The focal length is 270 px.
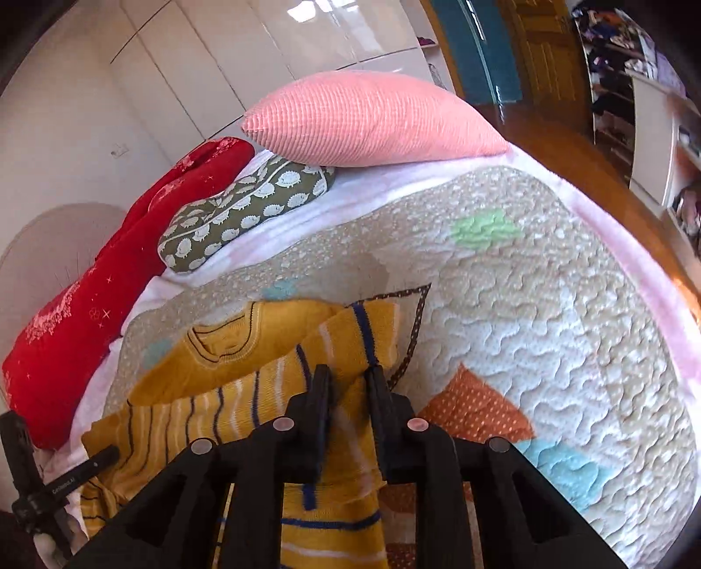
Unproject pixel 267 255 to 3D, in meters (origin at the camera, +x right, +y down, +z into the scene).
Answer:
(-0.126, -0.075, 0.423)

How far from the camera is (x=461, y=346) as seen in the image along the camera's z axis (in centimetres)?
19.9

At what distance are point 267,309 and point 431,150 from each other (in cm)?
33.7

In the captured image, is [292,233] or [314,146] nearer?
[314,146]

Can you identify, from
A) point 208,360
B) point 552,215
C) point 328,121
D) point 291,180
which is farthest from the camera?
point 291,180

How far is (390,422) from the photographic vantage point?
0.081 metres

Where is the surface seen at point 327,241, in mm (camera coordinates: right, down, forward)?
(-24, -83, 371)

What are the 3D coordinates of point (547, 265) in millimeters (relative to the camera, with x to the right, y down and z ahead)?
(192, -34, 201)

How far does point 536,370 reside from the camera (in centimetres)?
15.9

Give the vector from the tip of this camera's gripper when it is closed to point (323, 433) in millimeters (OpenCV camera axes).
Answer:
(-8, 7, -49)

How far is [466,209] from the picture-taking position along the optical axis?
0.294 meters

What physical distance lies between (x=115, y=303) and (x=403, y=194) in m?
0.734

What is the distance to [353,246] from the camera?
1.110ft

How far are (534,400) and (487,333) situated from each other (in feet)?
0.223

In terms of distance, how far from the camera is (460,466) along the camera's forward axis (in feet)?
0.203

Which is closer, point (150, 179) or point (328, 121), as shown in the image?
point (328, 121)

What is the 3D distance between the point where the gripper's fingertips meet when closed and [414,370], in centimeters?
9.8

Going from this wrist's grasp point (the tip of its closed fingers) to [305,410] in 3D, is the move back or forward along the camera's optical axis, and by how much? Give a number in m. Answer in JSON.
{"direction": "back", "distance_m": 0.040}

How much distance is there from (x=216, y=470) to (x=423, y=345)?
187 mm

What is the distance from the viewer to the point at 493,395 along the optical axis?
166mm

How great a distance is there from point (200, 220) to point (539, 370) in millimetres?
607

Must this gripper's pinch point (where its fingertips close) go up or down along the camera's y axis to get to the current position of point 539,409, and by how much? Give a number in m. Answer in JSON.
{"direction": "down", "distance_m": 0.040}

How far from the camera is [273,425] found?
78mm

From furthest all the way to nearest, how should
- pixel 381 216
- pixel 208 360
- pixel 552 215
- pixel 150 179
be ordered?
pixel 150 179
pixel 381 216
pixel 208 360
pixel 552 215

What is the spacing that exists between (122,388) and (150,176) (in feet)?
6.600

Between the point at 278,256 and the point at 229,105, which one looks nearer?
the point at 278,256

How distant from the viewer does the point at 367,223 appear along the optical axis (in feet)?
1.189
